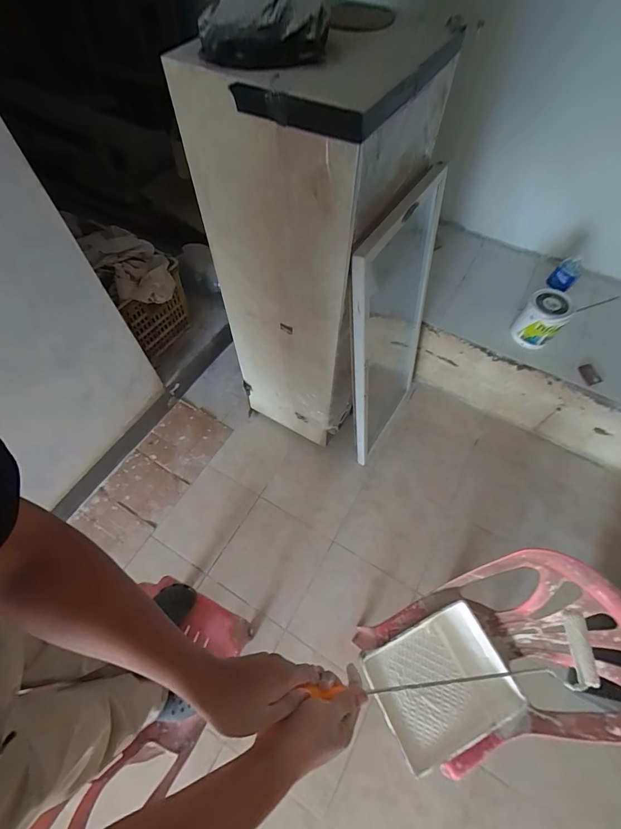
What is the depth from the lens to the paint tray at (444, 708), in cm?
102.3
